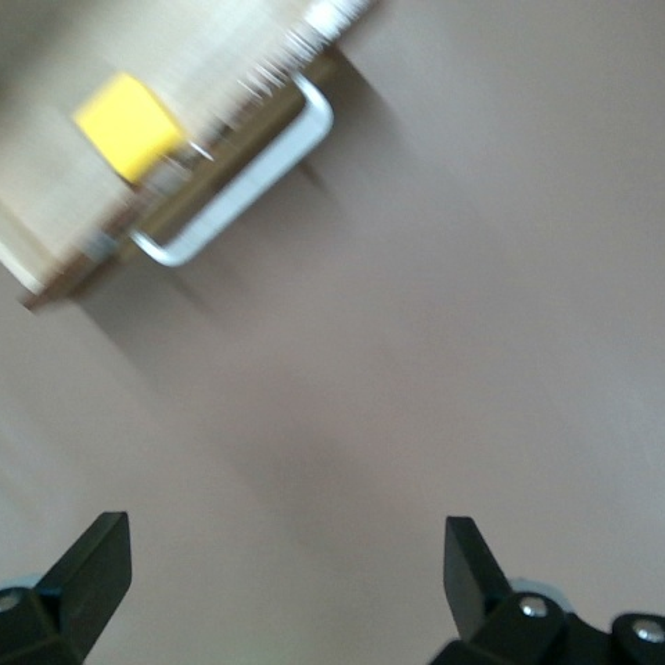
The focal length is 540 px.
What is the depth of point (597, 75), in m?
0.490
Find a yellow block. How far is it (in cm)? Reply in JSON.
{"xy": [125, 121], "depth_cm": 35.3}
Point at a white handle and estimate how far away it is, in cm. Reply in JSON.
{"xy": [313, 123], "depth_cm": 36.9}
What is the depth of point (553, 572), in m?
0.566
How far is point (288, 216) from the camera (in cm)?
52.6
